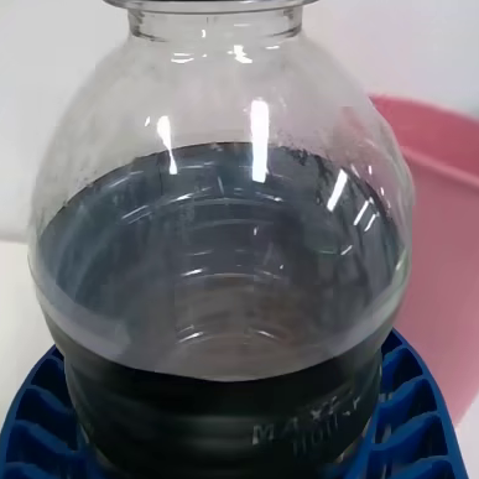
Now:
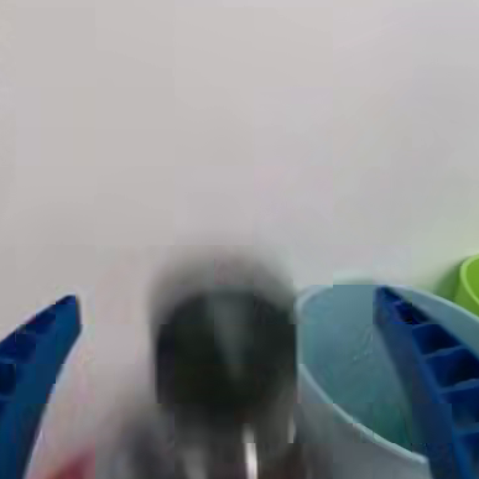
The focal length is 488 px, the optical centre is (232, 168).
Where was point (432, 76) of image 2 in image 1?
out of view
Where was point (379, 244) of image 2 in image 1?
out of view
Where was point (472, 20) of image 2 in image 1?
out of view
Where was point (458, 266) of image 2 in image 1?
out of view
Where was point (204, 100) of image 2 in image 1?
out of view
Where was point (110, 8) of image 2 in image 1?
out of view
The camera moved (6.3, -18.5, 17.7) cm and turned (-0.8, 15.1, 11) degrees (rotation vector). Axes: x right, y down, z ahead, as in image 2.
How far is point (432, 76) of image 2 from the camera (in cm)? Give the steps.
In image 1: out of view, so can't triangulate
Estimated depth: about 33.9 cm
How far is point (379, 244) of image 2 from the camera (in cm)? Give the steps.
In image 1: out of view, so can't triangulate
Estimated depth: about 38.2 cm
